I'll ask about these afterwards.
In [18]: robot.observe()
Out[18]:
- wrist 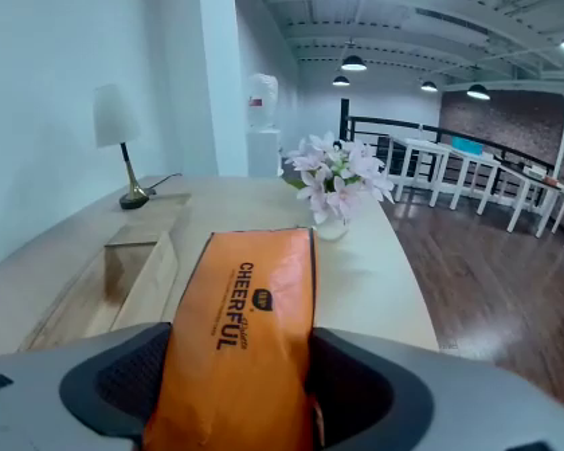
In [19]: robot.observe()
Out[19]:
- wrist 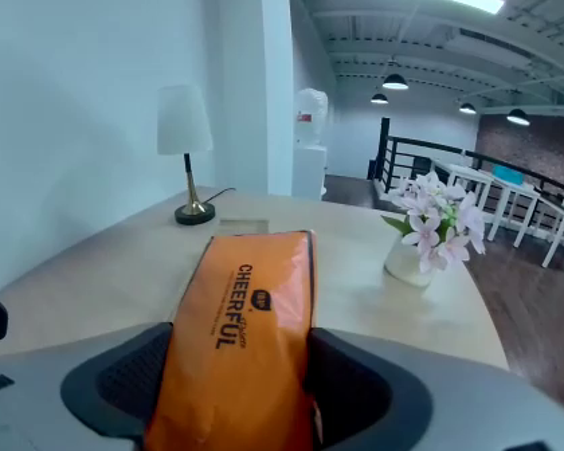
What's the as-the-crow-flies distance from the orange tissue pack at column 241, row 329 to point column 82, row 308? Approx. 376 millimetres
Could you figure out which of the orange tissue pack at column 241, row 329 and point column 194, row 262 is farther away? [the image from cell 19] Point column 194, row 262
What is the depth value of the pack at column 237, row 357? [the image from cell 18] Approx. 84 millimetres
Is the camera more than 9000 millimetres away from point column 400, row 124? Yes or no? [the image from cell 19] No
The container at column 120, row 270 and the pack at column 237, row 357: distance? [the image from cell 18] Approx. 299 millimetres
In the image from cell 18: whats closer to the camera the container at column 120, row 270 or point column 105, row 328 Point column 105, row 328
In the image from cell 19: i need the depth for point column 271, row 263 Approx. 124 millimetres
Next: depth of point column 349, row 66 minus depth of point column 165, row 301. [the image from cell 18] Approx. 3153 millimetres
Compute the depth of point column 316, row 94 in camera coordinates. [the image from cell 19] Approx. 1455 millimetres
